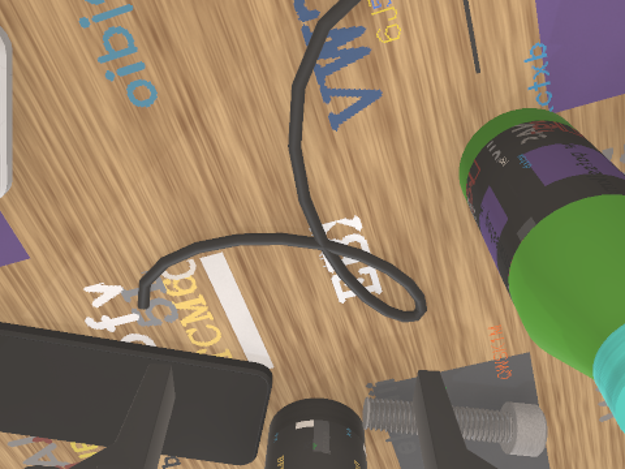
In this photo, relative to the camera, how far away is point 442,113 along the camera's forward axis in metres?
0.233

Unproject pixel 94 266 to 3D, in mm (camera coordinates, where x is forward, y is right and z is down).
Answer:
(270, -97, 14)

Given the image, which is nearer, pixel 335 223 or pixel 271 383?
pixel 335 223

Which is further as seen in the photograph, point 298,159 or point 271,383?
point 271,383

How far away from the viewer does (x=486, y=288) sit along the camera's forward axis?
0.272 meters

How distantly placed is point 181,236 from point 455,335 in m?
0.135

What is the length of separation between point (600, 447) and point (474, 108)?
0.207m

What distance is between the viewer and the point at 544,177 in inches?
7.15

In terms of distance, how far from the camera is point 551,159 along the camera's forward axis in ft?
0.619

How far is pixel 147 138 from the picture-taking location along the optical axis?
0.240 m

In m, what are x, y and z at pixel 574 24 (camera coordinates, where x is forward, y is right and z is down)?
(0.215, 0.094, -0.076)

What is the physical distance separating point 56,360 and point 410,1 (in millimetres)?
222

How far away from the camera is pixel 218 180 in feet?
0.815

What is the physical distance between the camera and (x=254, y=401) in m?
0.298

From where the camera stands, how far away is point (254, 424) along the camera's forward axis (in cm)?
30.5

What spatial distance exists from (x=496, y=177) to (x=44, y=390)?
0.234 m
